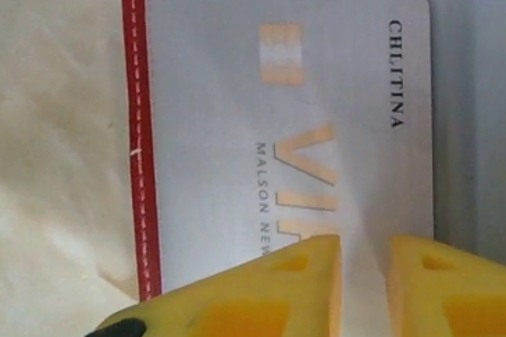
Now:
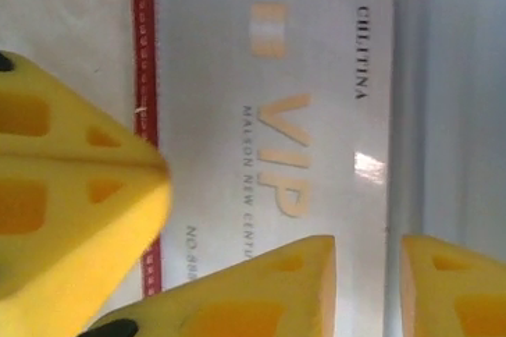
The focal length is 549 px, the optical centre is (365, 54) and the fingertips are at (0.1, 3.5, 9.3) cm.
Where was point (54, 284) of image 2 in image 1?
out of view
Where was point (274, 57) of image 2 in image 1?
[289, 85]
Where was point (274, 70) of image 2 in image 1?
[290, 99]
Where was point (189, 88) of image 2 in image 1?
[192, 125]
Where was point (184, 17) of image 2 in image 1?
[180, 43]
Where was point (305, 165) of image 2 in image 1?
[332, 207]
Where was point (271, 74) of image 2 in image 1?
[287, 104]
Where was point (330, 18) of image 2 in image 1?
[354, 36]
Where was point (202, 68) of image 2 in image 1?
[206, 101]
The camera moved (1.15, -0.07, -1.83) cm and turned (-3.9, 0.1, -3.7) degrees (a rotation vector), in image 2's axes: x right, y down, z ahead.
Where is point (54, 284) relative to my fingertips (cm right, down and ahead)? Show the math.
In image 1: out of view, so can't triangulate
Depth by eye ≈ 8.1 cm
Right of the camera = (x - centre x) × depth / focal length = (54 - 365) × 8.1 / 549 = -4.6 cm
Down from the camera = (y - centre y) × depth / focal length = (284 - 54) × 8.1 / 549 = 3.4 cm
Offset = (right, down, depth) - fingertips = (-4.6, 3.4, 8.1) - (0.1, 3.5, 9.3) = (-4.7, -0.1, -1.2) cm
If I closed now, would that point be between the fingertips? maybe
